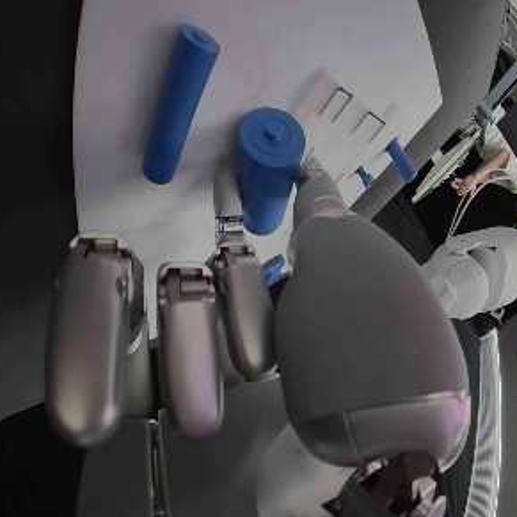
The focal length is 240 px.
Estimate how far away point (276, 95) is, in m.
0.11
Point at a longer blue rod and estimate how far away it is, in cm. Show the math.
Position in the image: (180, 103)
Endpoints: (147, 181), (202, 30)
Size in the image = sqrt((202 - 147)**2 + (181 - 30)**2) = 161 px
Physical size ~ 4.9 cm
Distance = focal length * physical size / size in the image = 240 * 4.9 / 161 = 7.3 cm
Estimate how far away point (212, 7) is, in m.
0.06
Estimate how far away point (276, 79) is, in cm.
10.4
